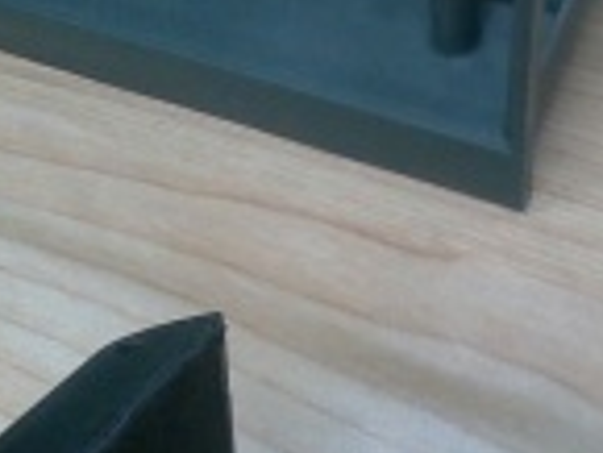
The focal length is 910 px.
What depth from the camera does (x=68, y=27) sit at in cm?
18.8

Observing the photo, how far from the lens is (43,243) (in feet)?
0.552

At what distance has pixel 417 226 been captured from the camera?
0.156 meters

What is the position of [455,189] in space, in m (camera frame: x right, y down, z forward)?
(0.027, -0.007, 0.159)

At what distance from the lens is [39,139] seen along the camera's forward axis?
187 millimetres

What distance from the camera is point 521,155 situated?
145 millimetres

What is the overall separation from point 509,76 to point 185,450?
0.081m

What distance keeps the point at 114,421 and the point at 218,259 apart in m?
0.083

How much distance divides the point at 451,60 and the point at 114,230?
65mm

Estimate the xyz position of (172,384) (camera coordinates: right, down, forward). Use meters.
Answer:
(-0.011, 0.014, 0.084)

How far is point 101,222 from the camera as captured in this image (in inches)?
6.67

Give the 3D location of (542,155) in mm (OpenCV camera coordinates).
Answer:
(44, -13, 163)

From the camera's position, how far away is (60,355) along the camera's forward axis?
0.151 meters

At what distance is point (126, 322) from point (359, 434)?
1.74 inches

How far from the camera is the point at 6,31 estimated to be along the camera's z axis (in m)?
0.200

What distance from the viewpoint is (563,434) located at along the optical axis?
125 mm

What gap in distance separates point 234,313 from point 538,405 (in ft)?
0.168

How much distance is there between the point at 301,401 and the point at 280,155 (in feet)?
0.176
